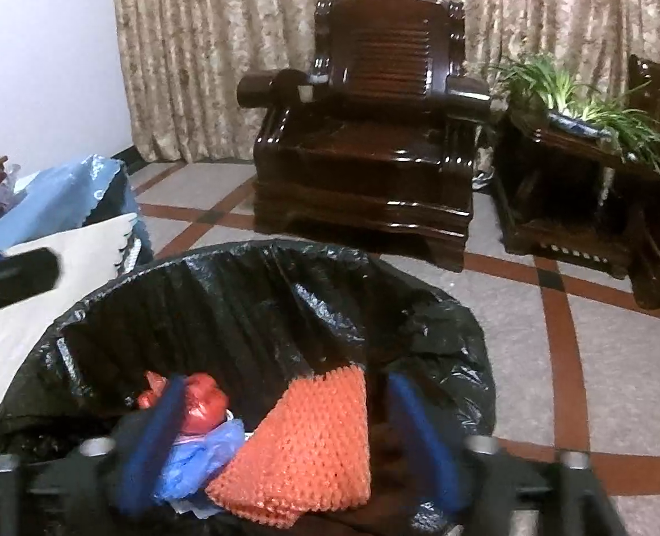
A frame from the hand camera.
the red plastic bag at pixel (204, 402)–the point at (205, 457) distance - 2.4 inches
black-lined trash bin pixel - (431, 317)
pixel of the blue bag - (198, 459)
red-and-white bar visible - 0
